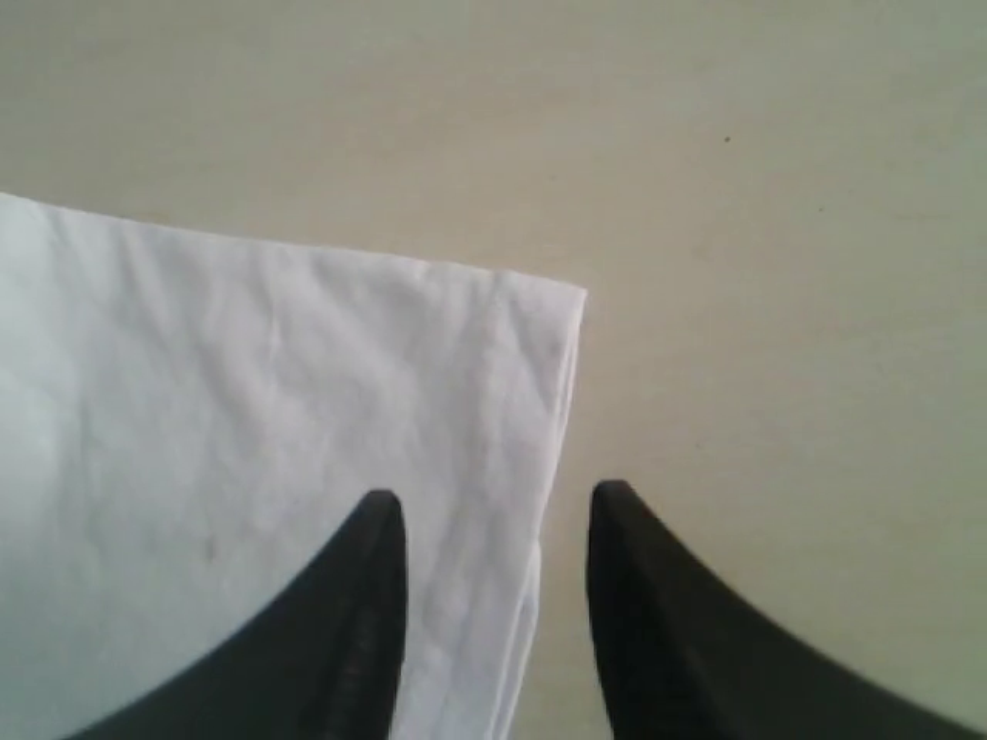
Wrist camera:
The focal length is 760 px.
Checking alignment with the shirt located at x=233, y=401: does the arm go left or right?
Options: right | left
left
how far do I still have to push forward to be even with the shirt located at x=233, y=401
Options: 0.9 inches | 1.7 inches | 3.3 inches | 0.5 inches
3.3 inches
